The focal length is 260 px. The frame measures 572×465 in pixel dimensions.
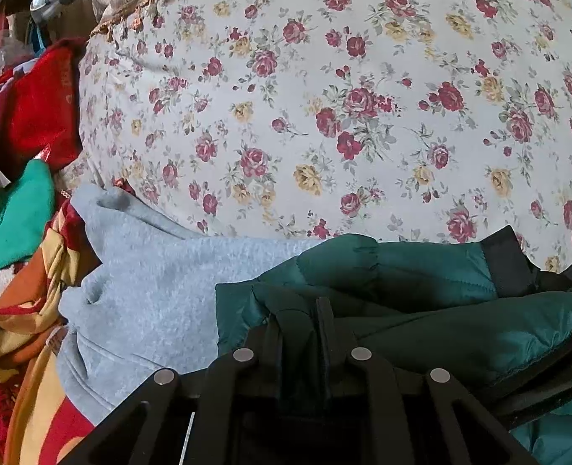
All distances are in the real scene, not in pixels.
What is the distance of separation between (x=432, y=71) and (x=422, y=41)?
32 millimetres

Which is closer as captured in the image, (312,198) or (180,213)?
(312,198)

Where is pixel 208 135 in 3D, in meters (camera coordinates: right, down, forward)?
(-0.086, -0.106, 0.261)

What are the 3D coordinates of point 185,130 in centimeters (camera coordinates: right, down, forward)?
(-11.8, -12.0, 27.2)

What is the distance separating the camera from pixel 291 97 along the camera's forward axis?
0.22m

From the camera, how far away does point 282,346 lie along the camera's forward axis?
0.09 m

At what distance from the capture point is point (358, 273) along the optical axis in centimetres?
15.0

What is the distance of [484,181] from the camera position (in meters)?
0.17

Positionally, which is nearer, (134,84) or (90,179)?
(134,84)

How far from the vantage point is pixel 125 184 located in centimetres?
30.5

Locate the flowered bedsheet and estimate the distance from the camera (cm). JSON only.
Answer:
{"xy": [344, 96], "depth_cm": 20.2}

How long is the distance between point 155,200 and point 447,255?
0.31 metres

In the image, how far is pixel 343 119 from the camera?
0.675 feet

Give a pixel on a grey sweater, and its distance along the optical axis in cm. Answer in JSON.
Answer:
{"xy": [155, 289], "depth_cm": 20.7}

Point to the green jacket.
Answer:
[448,306]

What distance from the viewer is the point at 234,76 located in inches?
9.83

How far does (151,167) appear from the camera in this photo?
289 mm

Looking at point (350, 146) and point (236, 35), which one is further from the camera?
point (236, 35)

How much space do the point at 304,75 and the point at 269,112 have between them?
0.166 feet

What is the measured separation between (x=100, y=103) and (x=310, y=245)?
43.8 cm
